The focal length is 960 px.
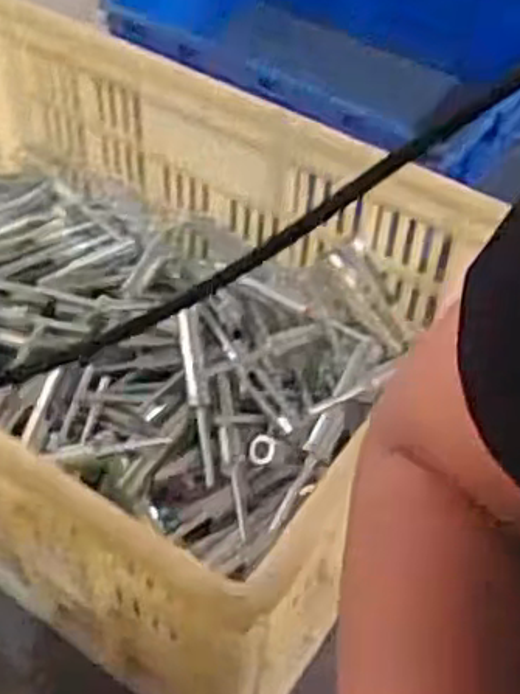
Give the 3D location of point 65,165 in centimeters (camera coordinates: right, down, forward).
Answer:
(-17.0, -16.0, 81.7)

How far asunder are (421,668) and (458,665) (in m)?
0.01

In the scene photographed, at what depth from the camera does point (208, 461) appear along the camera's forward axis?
2.222ft

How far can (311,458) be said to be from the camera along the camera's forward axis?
64.3cm

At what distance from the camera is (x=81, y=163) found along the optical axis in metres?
0.81

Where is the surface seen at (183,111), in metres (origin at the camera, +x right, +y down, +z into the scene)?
(-0.057, -0.176, 0.699)

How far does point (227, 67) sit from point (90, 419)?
0.41 metres

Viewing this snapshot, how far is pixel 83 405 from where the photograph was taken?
27.11 inches

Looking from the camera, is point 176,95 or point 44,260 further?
point 44,260

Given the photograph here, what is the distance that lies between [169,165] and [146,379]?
0.17m

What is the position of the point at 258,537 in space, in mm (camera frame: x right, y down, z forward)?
(-3, 120, 622)

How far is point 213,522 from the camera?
2.148 ft

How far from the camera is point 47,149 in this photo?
0.82m

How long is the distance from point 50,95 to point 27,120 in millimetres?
51

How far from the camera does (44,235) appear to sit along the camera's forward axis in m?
0.78

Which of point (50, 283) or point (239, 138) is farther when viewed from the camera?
point (50, 283)

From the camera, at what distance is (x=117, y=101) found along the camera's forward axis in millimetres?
737

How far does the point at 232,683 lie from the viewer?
2.097ft

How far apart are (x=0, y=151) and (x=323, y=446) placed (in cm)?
41.4

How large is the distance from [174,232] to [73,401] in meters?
0.16
